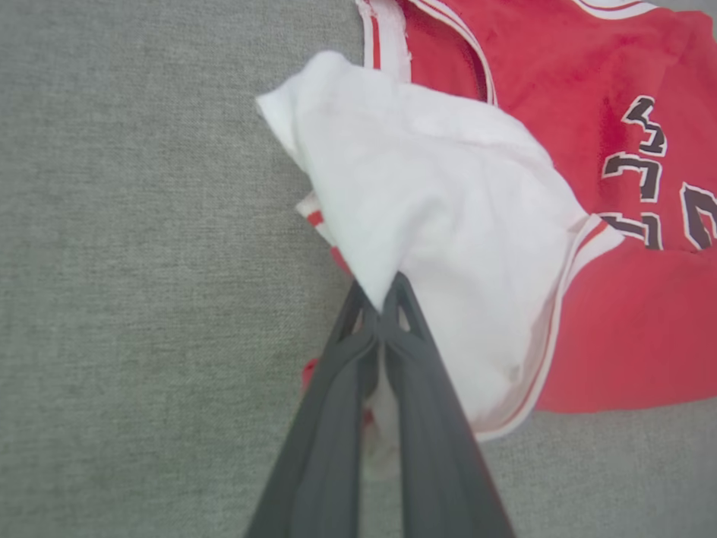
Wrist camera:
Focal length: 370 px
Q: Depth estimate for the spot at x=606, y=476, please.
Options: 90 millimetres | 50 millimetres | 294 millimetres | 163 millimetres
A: 163 millimetres
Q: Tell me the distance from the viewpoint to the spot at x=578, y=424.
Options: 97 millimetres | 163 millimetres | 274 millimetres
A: 163 millimetres
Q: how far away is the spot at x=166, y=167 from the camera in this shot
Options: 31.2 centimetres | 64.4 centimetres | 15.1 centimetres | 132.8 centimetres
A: 15.1 centimetres
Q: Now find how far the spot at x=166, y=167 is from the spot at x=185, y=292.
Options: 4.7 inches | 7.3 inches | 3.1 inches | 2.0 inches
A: 2.0 inches
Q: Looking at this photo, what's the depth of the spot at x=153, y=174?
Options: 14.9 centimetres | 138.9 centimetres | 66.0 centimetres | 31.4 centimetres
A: 14.9 centimetres
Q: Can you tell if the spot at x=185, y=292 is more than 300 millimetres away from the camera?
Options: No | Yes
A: No
